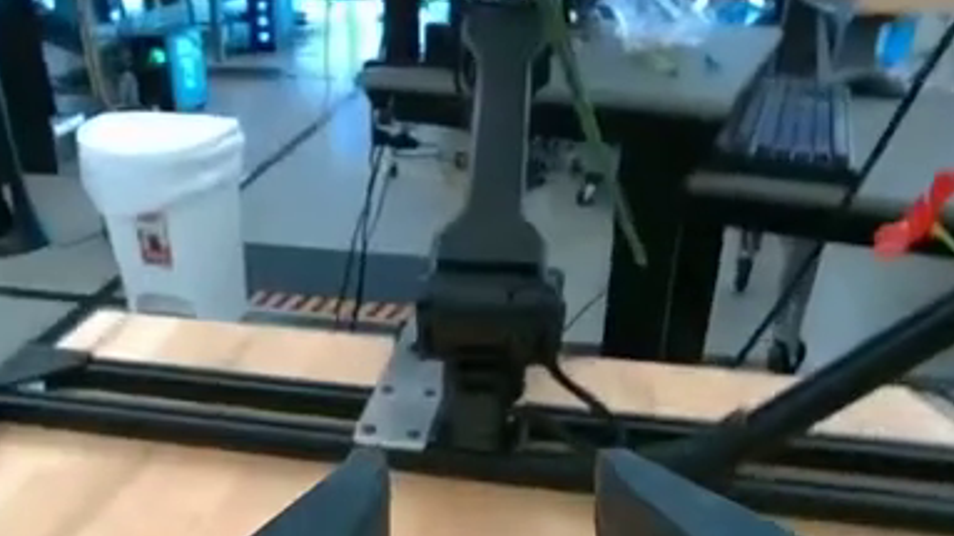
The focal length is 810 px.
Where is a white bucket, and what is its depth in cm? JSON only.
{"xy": [158, 155], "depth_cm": 207.9}
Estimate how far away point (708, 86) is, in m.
0.907
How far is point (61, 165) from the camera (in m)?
3.802
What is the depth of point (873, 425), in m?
0.560
